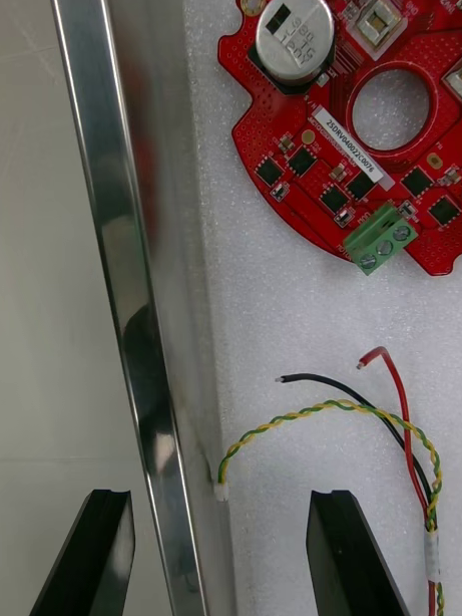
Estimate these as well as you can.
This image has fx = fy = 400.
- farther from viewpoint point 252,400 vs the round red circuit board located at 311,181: point 252,400
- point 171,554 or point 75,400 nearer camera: point 171,554
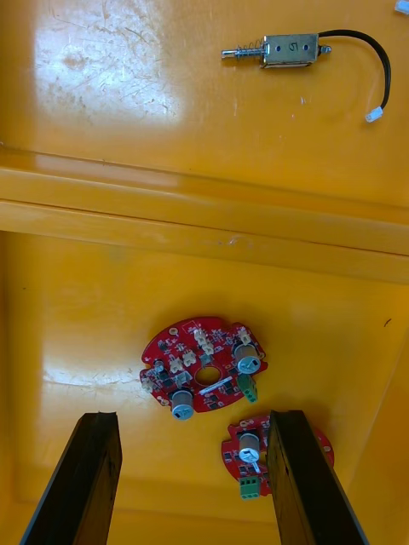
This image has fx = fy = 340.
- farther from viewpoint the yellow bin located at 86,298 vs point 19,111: the yellow bin located at 86,298
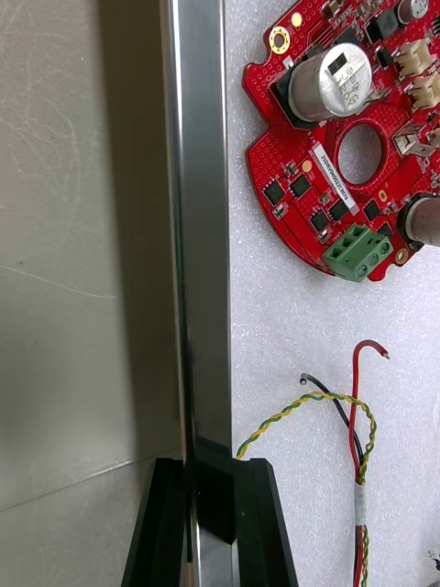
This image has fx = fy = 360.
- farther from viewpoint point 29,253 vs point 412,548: point 412,548
